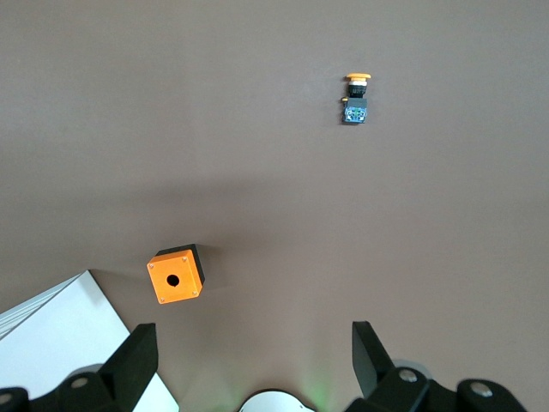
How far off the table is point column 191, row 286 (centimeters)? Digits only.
6.1
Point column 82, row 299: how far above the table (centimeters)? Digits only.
6.5
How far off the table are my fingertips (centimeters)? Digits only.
43.8
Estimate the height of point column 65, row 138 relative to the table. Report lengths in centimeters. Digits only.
0.0
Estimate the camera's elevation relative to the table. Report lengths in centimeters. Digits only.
58.3
